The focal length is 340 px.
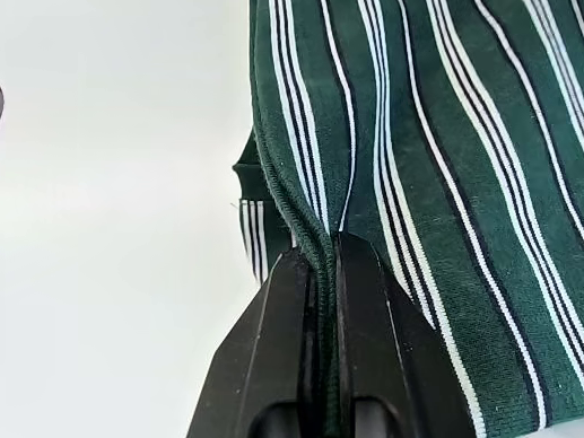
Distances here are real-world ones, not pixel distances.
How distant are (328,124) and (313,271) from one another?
0.07 m

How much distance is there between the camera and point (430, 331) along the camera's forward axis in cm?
6.1

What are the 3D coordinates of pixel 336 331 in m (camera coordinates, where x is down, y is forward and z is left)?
(0.023, 0.067, -0.009)

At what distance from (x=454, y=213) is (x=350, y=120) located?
0.05 metres

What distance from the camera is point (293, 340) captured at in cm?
5.9

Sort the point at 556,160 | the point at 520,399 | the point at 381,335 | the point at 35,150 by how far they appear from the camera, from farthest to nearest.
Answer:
the point at 35,150 → the point at 556,160 → the point at 520,399 → the point at 381,335

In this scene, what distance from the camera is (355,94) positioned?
0.442 feet

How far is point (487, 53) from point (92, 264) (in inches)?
8.45

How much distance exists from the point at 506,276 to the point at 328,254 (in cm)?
7.4

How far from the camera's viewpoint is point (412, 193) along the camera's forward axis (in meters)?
0.12

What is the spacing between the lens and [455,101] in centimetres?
14.3

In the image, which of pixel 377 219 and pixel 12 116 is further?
pixel 12 116

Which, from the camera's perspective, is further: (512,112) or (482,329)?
(512,112)

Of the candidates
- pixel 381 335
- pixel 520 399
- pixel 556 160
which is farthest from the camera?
pixel 556 160

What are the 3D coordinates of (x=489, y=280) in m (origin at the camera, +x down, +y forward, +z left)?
(0.020, 0.109, -0.065)

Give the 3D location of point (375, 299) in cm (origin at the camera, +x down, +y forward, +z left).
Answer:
(1.6, 6.6, -1.6)

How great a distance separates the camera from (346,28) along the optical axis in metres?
0.15

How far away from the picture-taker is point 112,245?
7.16 inches

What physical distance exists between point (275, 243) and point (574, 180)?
122mm

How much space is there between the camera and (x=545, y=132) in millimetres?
140

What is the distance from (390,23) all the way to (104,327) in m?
0.20

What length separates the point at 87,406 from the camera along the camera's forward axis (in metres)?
0.16

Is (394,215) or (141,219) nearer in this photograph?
(394,215)
